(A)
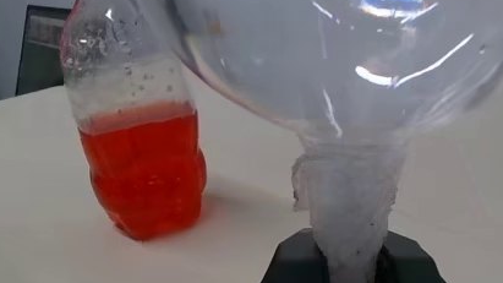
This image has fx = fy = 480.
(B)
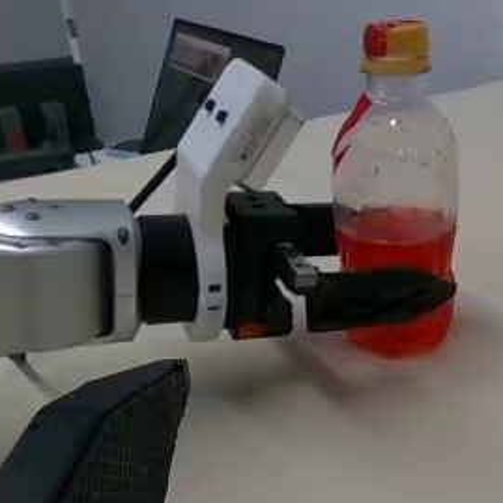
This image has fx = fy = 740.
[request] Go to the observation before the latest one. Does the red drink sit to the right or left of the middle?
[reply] Left
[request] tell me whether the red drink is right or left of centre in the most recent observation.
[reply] Right
